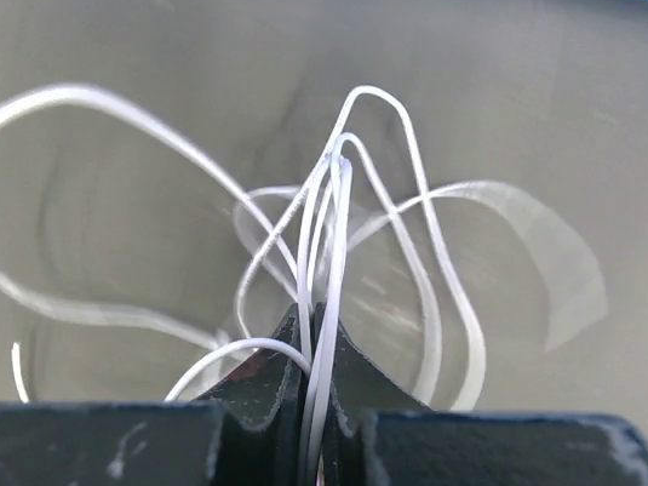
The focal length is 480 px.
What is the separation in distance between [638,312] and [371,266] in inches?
4.05

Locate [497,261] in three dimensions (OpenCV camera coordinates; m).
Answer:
(0.061, 0.006, 0.166)

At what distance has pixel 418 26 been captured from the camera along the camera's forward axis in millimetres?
154

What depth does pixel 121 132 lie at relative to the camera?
0.15 m

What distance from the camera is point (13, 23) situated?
0.14 m

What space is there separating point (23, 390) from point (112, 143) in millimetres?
87

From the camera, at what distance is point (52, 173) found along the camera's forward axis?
14.8cm

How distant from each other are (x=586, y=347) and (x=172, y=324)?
0.488 ft

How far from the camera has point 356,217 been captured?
0.16 metres

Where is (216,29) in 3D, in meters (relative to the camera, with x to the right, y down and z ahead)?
(-0.034, -0.066, 0.148)

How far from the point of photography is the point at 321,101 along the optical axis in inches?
6.04

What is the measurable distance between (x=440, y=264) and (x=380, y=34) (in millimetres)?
79

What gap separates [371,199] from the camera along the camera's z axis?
0.16 metres

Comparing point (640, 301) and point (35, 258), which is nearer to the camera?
point (35, 258)

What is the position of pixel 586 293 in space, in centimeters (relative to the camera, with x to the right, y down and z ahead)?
(9.5, 1.8, 17.1)

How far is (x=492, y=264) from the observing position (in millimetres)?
166

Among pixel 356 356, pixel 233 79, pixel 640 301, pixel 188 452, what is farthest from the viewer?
pixel 640 301

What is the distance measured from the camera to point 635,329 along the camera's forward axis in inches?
6.86

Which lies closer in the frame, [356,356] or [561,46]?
[356,356]

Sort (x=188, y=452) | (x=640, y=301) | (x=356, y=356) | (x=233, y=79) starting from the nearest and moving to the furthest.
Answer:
(x=188, y=452) < (x=356, y=356) < (x=233, y=79) < (x=640, y=301)

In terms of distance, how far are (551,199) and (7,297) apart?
0.18m

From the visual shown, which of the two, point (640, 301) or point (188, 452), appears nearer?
point (188, 452)

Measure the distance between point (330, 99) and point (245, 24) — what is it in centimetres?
3.5
